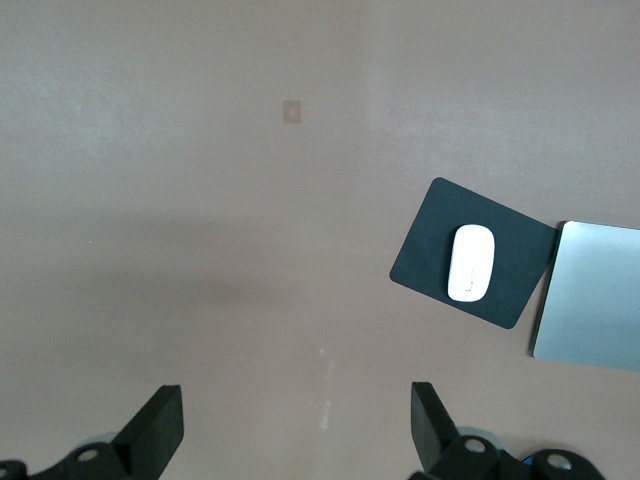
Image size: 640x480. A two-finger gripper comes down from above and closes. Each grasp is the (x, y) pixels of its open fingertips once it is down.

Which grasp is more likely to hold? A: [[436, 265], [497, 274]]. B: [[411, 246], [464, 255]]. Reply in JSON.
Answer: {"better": "A", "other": "finger_hits_object"}

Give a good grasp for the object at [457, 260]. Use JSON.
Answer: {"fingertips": [[441, 260], [495, 264]]}

